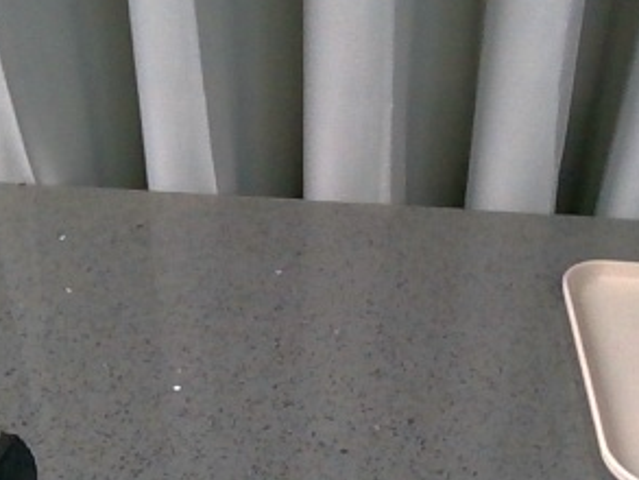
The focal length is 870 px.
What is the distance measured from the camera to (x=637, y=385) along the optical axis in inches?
19.54

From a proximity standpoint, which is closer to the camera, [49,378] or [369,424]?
[369,424]

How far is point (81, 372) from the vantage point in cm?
49.6

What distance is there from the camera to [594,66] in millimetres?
667

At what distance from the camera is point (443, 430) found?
456mm

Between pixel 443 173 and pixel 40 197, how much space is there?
327 mm

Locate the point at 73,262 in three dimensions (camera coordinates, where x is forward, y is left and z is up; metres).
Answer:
(0.606, 0.173, -0.017)

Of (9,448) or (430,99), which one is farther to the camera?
(430,99)

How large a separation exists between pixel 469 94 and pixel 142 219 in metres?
0.27

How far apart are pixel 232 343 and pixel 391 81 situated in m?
0.24

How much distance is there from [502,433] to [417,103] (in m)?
0.30

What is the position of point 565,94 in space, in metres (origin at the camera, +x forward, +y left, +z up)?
(0.651, -0.181, 0.106)

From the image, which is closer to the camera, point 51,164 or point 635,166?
point 635,166

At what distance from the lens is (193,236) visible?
0.64 meters

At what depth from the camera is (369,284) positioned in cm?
58.7

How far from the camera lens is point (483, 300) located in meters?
0.57

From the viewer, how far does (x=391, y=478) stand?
423 mm
